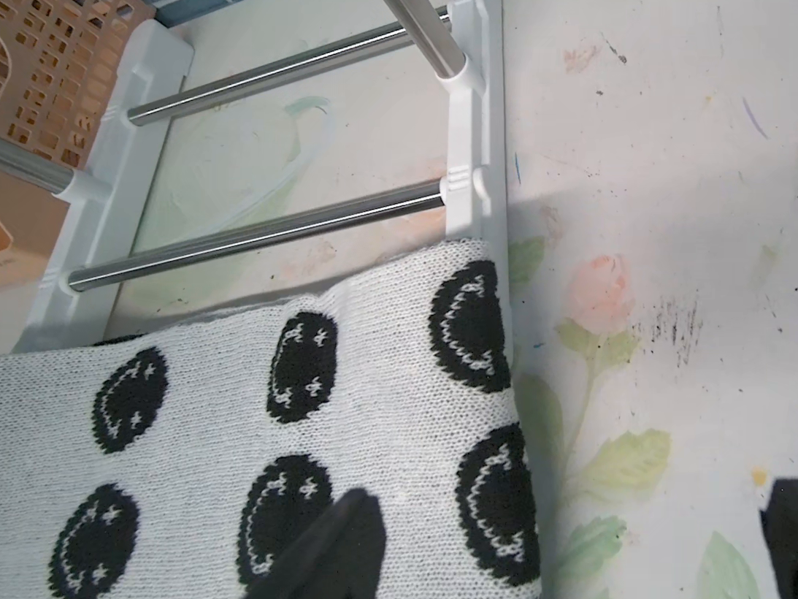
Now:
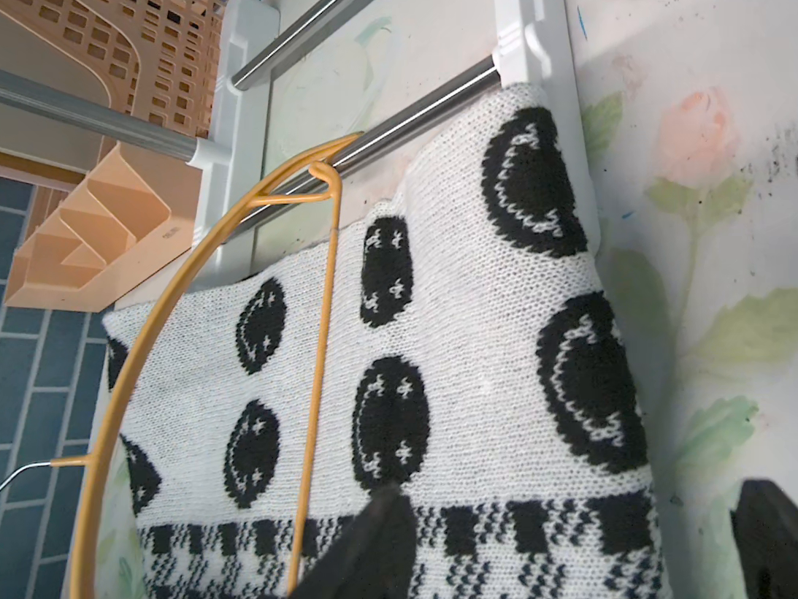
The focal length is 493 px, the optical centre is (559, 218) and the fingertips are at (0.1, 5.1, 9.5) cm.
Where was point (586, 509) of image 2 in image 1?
out of view
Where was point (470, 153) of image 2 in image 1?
[422, 289]
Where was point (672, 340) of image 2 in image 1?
[564, 461]
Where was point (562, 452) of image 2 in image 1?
[469, 565]
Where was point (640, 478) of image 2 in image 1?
[533, 590]
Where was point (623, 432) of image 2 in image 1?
[524, 549]
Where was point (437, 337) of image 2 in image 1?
[354, 442]
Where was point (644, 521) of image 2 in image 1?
out of view
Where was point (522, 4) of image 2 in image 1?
[473, 149]
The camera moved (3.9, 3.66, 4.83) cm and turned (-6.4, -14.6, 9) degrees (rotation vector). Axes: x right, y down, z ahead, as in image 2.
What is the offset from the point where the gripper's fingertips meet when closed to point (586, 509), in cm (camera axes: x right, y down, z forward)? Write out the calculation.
In image 1: out of view, so can't triangulate
Depth by eye ≈ 18.3 cm
Right of the camera ≈ 1.0 cm
Down from the camera ≈ 10.1 cm
Offset = (right, down, depth) - fingertips = (1.0, 10.1, 18.3) - (0.1, 5.1, 9.5) = (0.9, 5.0, 8.8) cm
Between the fingers? no
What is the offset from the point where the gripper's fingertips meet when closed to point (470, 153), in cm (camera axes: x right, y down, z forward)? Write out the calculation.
In image 1: (422, 289)
Lens distortion: small
With the camera's turn undone = (422, 289) rotated by (6.4, 14.6, -9) degrees = (559, 242)
Parallax in x = 559 - 470 = 89 px
Pixels from centre = 559 - 559 = 0 px
Depth = (focal length * move right - pixels from centre * move ahead) / parallax = (493 * 3.9 - 0 * 4.83) / 89 = (1922.7 - 0) / 89 = 1922.7 / 89 = 21.6 cm
Right of the camera = (x - centre x) * depth / focal length = (470 - 559) * 21.6 / 493 = -3.9 cm
Down from the camera = (y - centre y) * depth / focal length = (153 - 218) * 21.6 / 493 = -2.8 cm
Offset = (right, down, depth) - fingertips = (-3.9, -2.8, 21.6) - (0.1, 5.1, 9.5) = (-4.0, -7.9, 12.1) cm
Between the fingers? no
